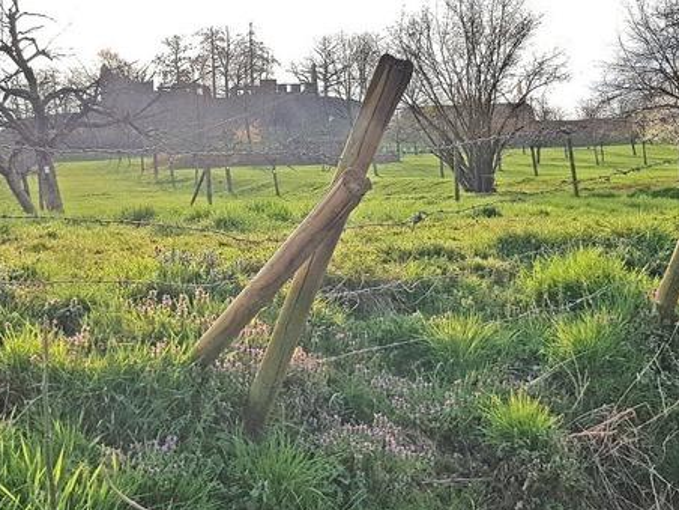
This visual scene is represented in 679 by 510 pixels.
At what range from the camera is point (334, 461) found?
3.45m

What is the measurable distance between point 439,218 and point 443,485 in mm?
9610

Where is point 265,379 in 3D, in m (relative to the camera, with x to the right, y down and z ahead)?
(-0.38, 0.64, 3.62)

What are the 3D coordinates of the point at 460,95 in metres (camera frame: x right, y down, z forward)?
(6.68, -8.81, 38.58)

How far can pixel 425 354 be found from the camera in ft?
16.4

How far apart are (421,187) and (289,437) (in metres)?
36.6

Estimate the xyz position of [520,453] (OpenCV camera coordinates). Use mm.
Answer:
(954, 1045, 3747)

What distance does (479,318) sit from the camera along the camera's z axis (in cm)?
530

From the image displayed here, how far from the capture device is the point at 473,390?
4435 mm

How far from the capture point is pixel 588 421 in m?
4.30

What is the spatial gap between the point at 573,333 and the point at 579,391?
22.6 inches

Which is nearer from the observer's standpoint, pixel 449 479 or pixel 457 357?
pixel 449 479

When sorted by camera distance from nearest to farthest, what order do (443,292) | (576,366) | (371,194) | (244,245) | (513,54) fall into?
1. (576,366)
2. (443,292)
3. (244,245)
4. (371,194)
5. (513,54)

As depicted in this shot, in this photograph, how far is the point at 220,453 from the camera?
11.3 feet

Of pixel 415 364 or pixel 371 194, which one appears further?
pixel 371 194

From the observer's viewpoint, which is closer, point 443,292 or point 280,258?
point 280,258

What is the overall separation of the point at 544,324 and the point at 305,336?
1.86m

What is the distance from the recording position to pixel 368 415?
413 cm

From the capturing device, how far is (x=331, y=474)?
3.37 meters

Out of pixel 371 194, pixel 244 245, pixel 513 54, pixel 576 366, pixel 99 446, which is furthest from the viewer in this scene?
pixel 513 54

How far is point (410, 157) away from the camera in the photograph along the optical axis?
70.1m

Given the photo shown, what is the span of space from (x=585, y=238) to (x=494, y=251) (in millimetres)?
1288

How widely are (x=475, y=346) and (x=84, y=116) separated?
25.1 metres
